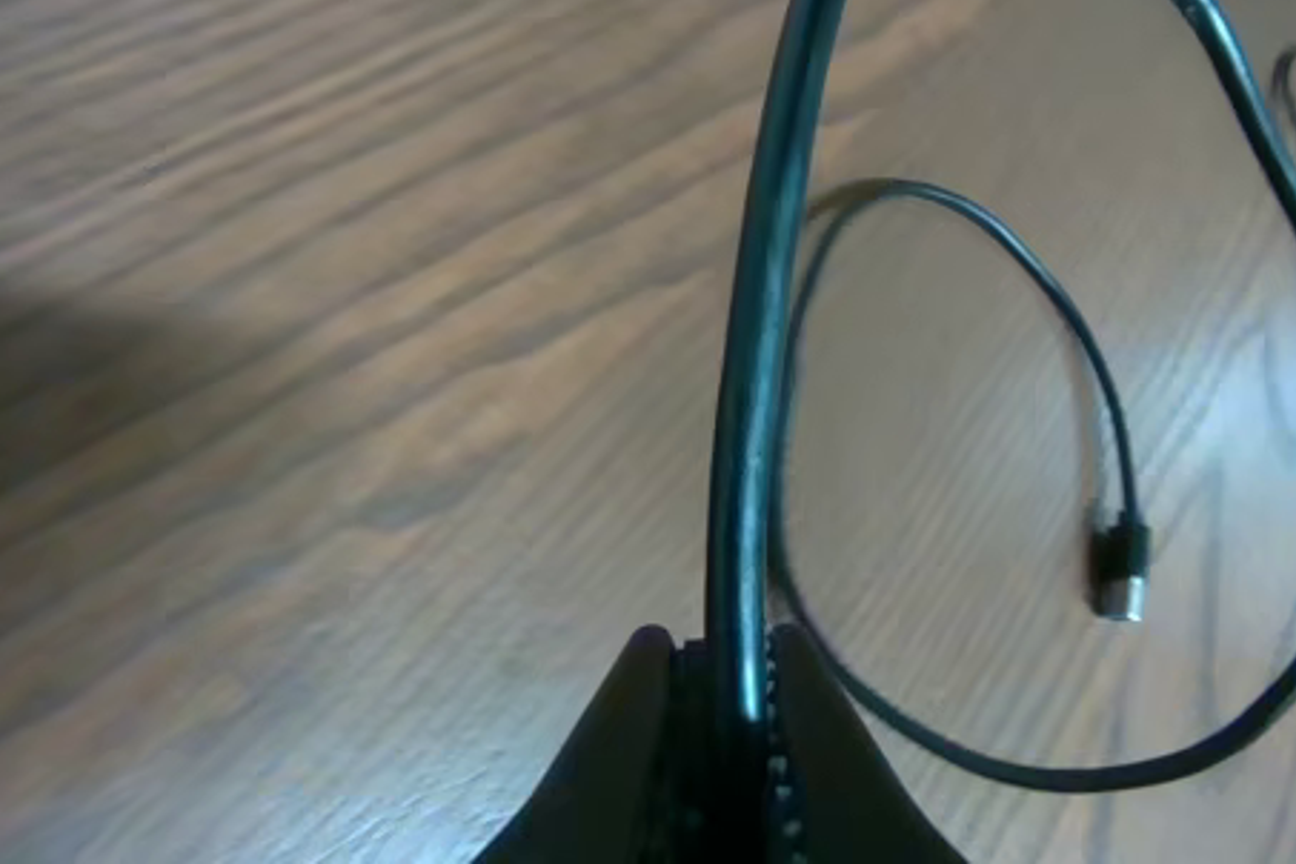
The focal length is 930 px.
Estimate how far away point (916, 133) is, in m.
0.32
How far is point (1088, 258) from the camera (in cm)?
34.4
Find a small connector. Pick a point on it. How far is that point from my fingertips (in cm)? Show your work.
Where the fingertips would meet: pixel (713, 678), depth ≈ 9.5 cm
Small connector: pixel (1125, 539), depth ≈ 29.0 cm
Ahead = object depth − fingertip depth = 29.0 − 9.5 = 19.5 cm
Right of the fingertips ≈ 12.7 cm
Down from the fingertips ≈ 2.6 cm
Distance = √(ahead² + right² + down²) = √(19.5² + 12.7² + 2.6²) = 23.4 cm
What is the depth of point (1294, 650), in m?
0.34
